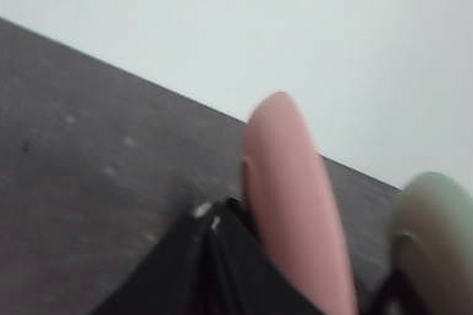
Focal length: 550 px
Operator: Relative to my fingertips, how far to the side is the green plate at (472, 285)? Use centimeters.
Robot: right 15.5
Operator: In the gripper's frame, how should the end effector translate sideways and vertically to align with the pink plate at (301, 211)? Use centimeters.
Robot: right 4.9, down 9.2
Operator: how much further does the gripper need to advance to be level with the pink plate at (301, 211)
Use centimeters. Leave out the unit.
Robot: 14.6
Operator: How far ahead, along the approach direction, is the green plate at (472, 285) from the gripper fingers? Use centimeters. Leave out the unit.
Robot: 16.1
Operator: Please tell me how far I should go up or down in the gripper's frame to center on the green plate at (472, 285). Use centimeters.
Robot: down 15.2
